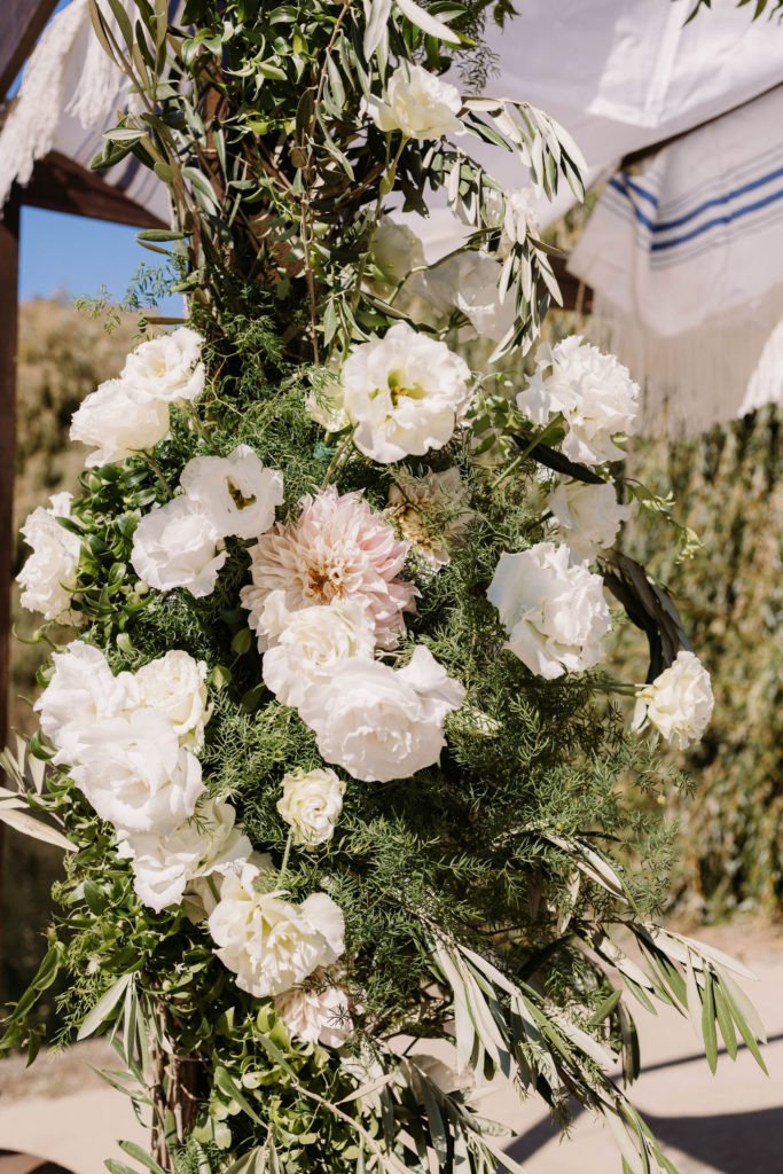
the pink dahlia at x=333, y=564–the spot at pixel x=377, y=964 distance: 0.25 m
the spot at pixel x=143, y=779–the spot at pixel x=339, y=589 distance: 0.17 m
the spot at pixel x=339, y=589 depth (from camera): 0.89 m
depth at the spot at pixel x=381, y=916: 0.89 m
